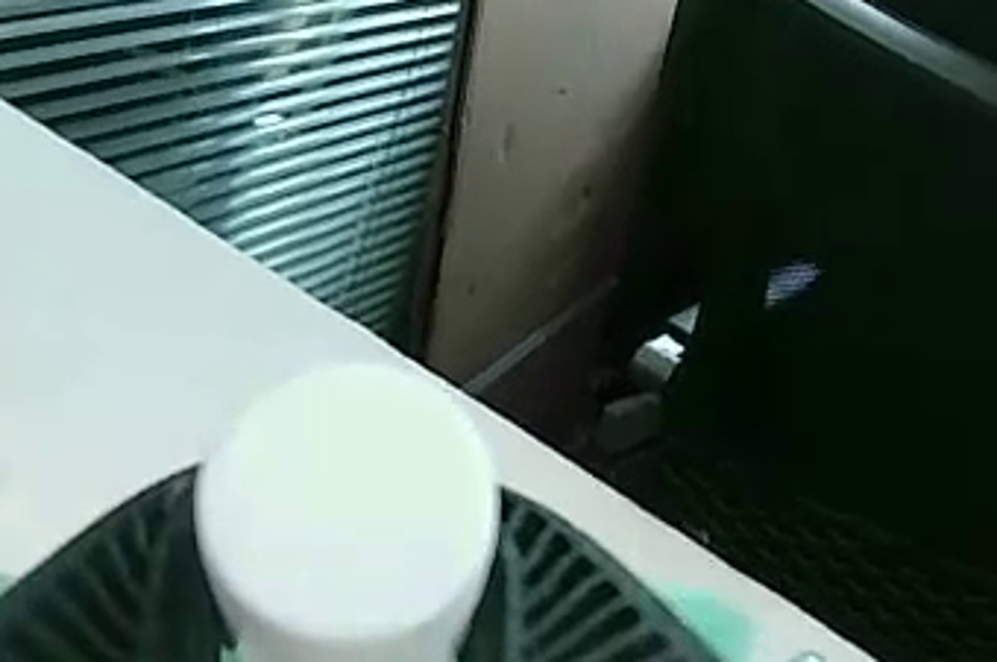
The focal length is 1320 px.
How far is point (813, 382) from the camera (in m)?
0.711
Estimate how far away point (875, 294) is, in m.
0.648
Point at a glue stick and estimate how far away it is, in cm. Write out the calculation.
Pixel: (344, 522)
Edge pixels: (225, 612), (497, 520)
Apparent size = sqrt((497 - 225)**2 + (612 - 520)**2) = 287 px
True size ~ 2.6 cm
Distance from the camera = focal length * true size / apparent size = 1320 * 2.6 / 287 = 12.0 cm
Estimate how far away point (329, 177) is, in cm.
135.0
